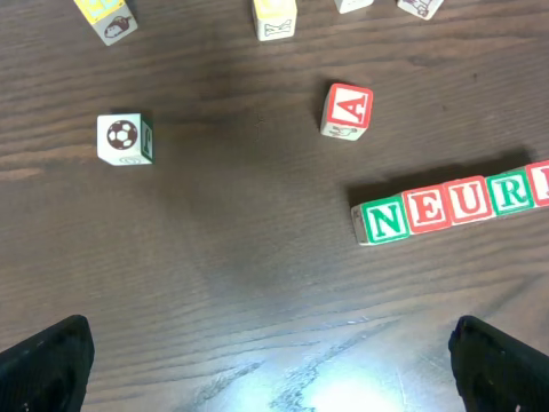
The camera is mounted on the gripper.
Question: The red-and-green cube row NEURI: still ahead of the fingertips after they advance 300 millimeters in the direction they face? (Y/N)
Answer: N

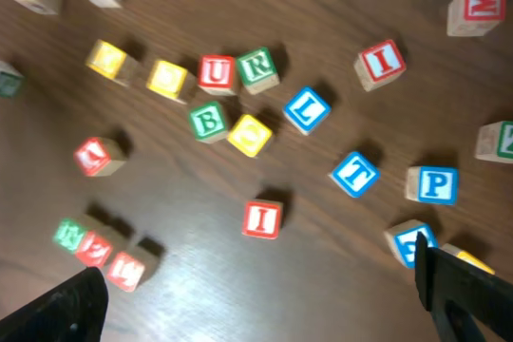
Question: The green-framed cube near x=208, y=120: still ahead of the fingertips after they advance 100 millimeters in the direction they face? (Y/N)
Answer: Y

